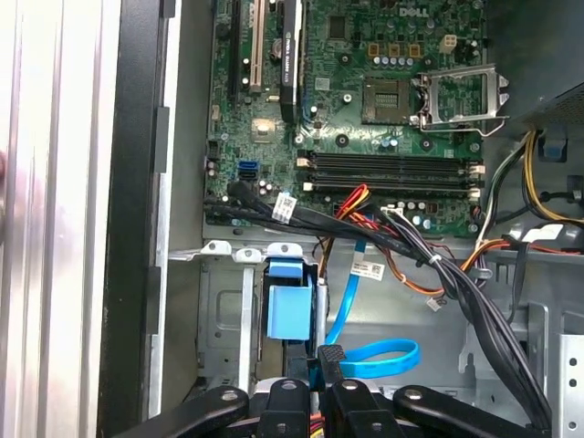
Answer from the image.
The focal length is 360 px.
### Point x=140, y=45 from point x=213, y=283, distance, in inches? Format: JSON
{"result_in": 8.6}

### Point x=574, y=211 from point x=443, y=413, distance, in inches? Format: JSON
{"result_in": 12.5}

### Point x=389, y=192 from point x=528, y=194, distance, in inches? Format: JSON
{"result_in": 4.4}

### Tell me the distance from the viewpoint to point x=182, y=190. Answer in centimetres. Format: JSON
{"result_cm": 25.3}

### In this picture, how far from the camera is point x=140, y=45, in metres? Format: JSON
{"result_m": 0.168}

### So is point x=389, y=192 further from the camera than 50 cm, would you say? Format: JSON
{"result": false}

